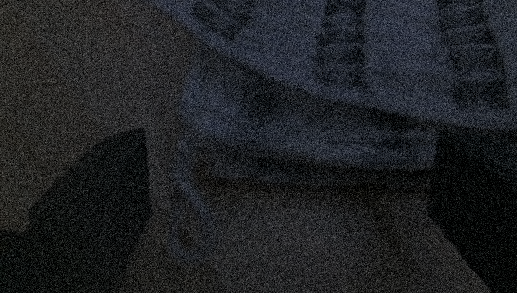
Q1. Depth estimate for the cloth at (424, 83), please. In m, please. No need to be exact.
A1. 0.11

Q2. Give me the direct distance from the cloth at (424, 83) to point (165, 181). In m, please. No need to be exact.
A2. 0.08

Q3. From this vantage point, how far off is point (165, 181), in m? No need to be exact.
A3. 0.12

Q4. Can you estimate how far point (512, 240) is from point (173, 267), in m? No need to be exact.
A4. 0.08

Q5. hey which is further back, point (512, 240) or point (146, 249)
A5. point (146, 249)

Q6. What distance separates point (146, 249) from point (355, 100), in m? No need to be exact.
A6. 0.07

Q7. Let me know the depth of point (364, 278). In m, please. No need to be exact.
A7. 0.11

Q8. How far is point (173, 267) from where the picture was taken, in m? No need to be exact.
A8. 0.11

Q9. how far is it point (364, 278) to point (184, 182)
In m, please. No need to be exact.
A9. 0.06

